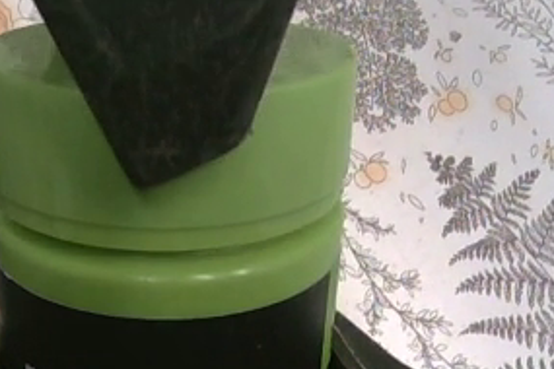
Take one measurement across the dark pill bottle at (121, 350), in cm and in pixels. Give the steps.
Physical size ≈ 4.5 cm
Endpoints: (2, 350), (327, 350)
Size in pixels = 327 - 2 = 325 px
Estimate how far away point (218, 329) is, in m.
0.090
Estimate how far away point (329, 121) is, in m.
0.088
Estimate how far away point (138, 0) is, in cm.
6.9
